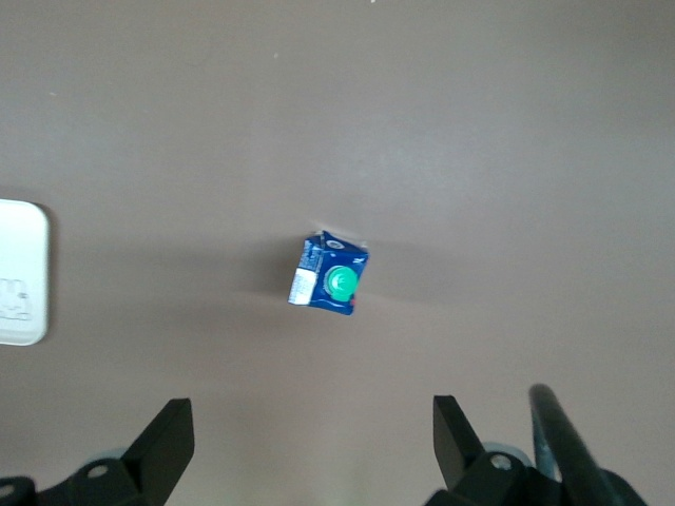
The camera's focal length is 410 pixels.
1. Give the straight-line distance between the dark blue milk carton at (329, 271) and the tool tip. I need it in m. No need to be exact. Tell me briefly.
Close to 0.26 metres.
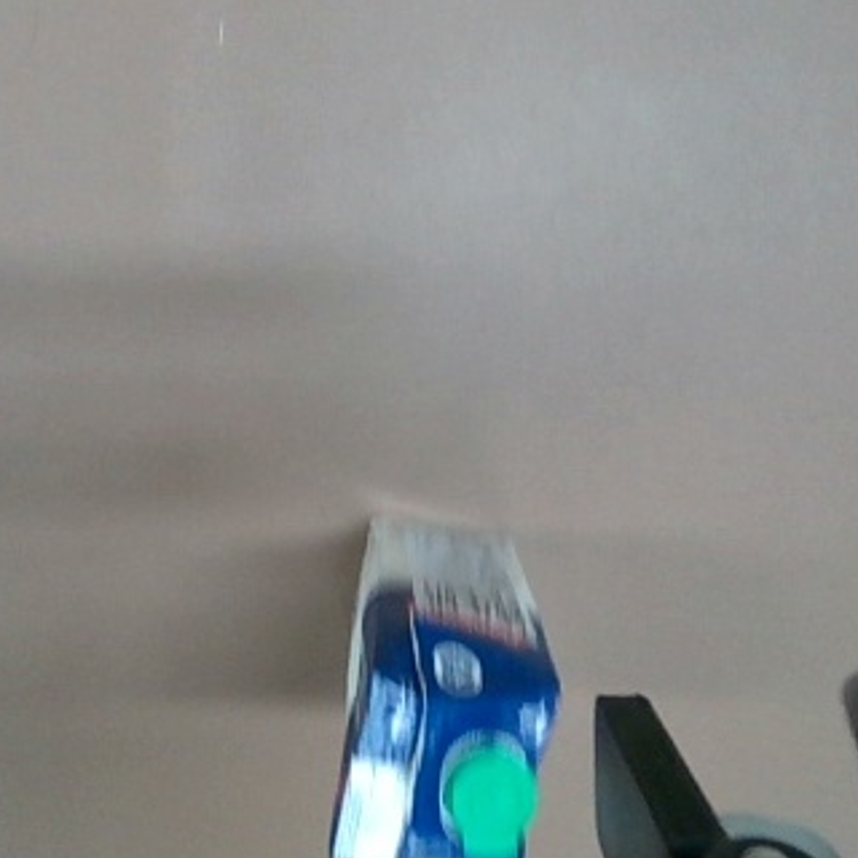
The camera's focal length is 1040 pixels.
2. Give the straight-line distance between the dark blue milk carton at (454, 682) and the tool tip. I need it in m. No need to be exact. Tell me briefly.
Close to 0.21 metres.
